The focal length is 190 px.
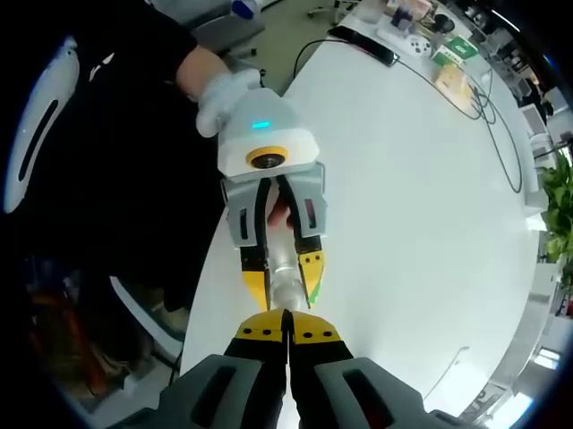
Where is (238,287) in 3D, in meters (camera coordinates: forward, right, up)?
(0.223, -0.071, -0.084)

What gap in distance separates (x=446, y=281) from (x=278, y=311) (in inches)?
12.32

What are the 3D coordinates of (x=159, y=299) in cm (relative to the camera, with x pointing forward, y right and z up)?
(25.9, -24.5, -14.4)

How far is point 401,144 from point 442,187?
106 millimetres

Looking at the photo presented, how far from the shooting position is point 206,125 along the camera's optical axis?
0.345ft

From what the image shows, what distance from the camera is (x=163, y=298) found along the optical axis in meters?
0.259

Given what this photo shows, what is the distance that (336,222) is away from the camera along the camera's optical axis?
235mm

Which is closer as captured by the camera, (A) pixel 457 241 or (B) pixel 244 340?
(B) pixel 244 340

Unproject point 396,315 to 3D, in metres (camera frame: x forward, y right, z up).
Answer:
(0.233, 0.153, -0.143)

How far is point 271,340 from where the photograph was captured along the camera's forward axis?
7.2cm

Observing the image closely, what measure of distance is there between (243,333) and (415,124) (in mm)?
371

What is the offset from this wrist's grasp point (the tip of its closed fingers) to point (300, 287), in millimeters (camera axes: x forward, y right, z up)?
(35, -6, -4)

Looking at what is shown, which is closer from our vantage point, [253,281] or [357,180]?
[253,281]

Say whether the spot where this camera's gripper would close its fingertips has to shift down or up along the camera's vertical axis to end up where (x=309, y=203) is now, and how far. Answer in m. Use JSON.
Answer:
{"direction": "up", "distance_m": 0.070}

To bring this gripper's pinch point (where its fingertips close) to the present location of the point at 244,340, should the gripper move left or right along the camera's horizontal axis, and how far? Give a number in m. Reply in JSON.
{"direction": "left", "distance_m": 0.034}

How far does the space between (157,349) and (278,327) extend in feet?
1.337

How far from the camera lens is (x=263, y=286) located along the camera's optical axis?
159 millimetres

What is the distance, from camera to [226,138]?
0.311ft

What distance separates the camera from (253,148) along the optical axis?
10.4 centimetres

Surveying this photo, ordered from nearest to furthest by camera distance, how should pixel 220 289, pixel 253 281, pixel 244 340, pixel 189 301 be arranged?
1. pixel 244 340
2. pixel 253 281
3. pixel 220 289
4. pixel 189 301

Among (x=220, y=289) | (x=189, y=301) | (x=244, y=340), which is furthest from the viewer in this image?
(x=189, y=301)

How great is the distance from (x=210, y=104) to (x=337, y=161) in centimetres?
18.1

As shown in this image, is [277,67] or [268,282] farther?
[277,67]

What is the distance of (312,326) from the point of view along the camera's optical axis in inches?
3.35

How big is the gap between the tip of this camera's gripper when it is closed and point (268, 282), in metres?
0.053

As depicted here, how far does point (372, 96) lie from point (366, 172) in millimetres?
146

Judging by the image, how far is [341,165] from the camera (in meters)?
0.240
